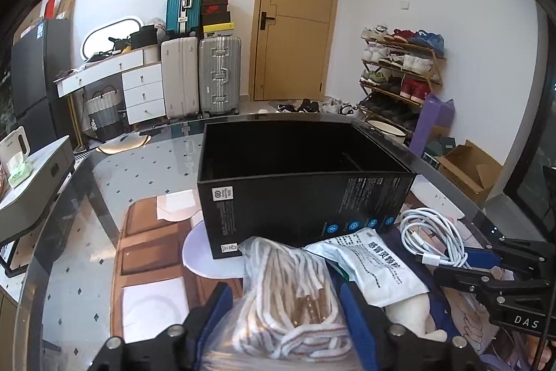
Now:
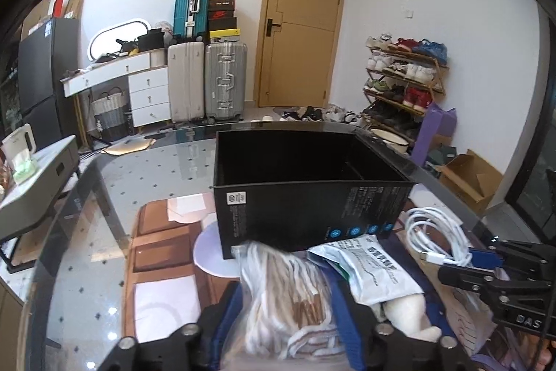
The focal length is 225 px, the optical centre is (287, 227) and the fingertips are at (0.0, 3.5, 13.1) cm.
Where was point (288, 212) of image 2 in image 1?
[280, 208]
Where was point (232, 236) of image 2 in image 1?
[221, 234]
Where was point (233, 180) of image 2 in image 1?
[221, 175]
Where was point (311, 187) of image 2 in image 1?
[304, 179]
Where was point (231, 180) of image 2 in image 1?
[219, 175]
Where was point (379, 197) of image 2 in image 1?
[379, 189]
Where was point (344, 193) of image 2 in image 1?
[341, 186]
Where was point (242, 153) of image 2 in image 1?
[232, 146]
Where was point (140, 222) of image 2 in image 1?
[128, 222]
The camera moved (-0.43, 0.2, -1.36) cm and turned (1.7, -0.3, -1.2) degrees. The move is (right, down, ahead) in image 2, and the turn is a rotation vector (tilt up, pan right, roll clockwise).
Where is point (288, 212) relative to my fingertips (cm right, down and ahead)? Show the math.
In image 1: (280, 208)
Lens distortion: small
With the camera's turn undone = (280, 208) rotated by (-1.7, 0.3, 1.2) degrees = (282, 215)
Parallax in x = 282 − 288 = -6 px, too small to triangulate
Depth ≈ 16.7 cm
Right of the camera = (x − centre x) × depth ÷ focal length = (288 − 287) × 16.7 ÷ 225 = 0.1 cm
Down from the camera = (y − centre y) × depth ÷ focal length = (212 − 227) × 16.7 ÷ 225 = -1.1 cm
From the fingertips = (right, down, depth) − fingertips = (0.1, -1.1, 16.7) − (0.0, 3.5, 13.1) = (0.1, -4.6, 3.6) cm
Would closing now pinch that exact spot? no
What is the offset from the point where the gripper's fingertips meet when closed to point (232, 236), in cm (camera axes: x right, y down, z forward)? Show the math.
In image 1: (221, 234)
Lens distortion: too large to triangulate
Depth ≈ 17.0 cm
Right of the camera ≈ -4.3 cm
Down from the camera ≈ 0.6 cm
From the fingertips = (right, down, depth) − fingertips = (-4.3, 0.6, 17.0) − (0.0, 3.5, 13.1) = (-4.3, -2.9, 3.9) cm
Would closing now pinch that exact spot? no
